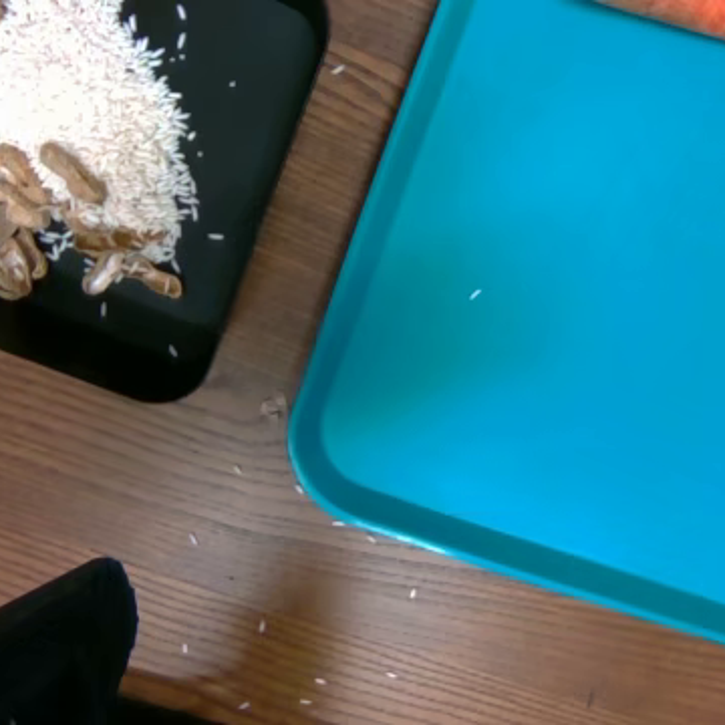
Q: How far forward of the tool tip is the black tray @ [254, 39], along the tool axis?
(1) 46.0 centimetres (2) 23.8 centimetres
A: (2) 23.8 centimetres
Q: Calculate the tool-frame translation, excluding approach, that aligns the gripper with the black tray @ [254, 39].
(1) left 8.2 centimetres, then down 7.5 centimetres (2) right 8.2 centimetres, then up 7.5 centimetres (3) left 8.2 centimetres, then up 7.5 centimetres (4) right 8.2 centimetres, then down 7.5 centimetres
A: (3) left 8.2 centimetres, then up 7.5 centimetres
